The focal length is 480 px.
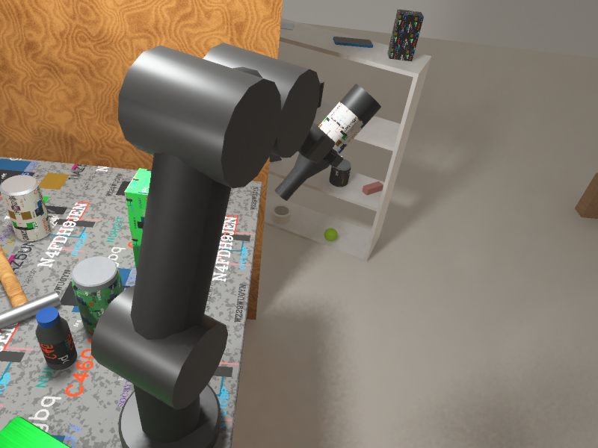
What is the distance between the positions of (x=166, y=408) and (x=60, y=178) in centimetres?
74.5

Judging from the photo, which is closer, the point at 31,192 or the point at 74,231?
the point at 31,192

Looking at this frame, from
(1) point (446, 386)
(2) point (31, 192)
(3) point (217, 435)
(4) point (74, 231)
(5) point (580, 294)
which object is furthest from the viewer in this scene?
(5) point (580, 294)

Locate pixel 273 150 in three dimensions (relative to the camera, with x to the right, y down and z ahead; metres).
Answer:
(-0.029, -0.085, 0.549)

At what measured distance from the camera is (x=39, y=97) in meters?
1.323

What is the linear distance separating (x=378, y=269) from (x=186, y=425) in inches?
66.16

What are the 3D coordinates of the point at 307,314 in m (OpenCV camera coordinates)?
(0.036, 0.378, 1.976)

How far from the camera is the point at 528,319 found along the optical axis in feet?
6.864

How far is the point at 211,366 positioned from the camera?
1.903 ft

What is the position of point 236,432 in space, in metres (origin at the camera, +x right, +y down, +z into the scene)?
(-0.205, 0.686, 1.559)

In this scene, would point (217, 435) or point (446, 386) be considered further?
point (446, 386)

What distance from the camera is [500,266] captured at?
2.350 m

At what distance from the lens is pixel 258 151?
47.2 cm

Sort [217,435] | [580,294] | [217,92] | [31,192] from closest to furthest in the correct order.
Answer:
[217,92]
[217,435]
[31,192]
[580,294]

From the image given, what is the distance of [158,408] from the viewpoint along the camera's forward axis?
0.584 meters

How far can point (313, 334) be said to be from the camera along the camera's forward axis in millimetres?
1903

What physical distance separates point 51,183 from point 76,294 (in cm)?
47.0

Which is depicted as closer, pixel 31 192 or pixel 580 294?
pixel 31 192

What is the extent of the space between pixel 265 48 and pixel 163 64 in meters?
0.859

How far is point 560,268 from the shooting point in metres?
2.388

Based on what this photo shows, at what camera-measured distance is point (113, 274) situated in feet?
2.456

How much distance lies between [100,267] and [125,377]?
0.264 meters

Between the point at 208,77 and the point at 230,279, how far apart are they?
57.0cm
